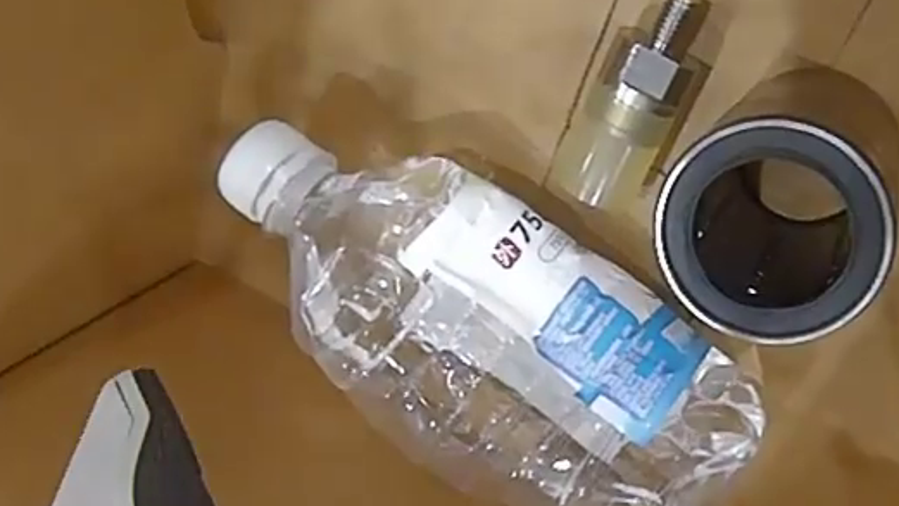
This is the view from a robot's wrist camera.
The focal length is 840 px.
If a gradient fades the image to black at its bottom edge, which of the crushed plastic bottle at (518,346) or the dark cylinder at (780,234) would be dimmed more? the crushed plastic bottle
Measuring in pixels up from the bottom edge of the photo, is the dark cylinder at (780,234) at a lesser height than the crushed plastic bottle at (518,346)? no
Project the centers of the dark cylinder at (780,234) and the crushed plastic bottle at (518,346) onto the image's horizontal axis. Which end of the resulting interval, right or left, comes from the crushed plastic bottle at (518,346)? left
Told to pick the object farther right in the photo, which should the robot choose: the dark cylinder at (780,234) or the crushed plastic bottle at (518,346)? the dark cylinder
